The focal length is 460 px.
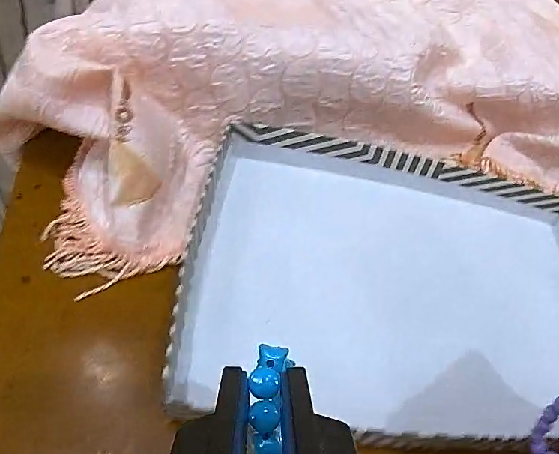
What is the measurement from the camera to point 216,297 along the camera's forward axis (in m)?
0.30

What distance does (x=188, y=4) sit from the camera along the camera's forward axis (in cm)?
33.5

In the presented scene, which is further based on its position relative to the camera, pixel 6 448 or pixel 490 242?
pixel 490 242

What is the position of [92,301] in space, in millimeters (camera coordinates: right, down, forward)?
(-126, 49, 290)

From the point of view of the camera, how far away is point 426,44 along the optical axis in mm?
382

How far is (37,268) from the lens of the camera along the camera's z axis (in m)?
0.30

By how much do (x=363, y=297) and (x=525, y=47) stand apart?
323 mm

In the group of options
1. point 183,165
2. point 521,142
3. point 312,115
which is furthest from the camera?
point 521,142

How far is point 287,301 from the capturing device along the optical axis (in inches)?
11.98

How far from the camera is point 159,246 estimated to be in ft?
1.03

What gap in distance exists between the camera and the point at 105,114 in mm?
301

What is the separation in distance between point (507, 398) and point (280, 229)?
0.21 metres

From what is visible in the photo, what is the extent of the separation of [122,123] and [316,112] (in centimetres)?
16.4

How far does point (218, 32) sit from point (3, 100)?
17.8 cm

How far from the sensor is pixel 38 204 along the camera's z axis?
0.34 metres

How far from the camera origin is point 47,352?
0.26 meters

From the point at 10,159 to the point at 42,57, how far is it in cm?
17.3

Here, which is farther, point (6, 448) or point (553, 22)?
point (553, 22)

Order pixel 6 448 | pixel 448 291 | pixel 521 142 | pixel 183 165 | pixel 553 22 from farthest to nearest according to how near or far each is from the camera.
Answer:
pixel 553 22, pixel 521 142, pixel 183 165, pixel 448 291, pixel 6 448

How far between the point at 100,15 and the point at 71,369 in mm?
259

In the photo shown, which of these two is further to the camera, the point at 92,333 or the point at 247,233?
the point at 247,233

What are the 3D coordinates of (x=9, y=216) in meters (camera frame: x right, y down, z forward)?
(-0.218, -0.012, 0.327)

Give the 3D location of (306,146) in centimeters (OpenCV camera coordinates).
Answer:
(2.2, -6.5, 37.0)
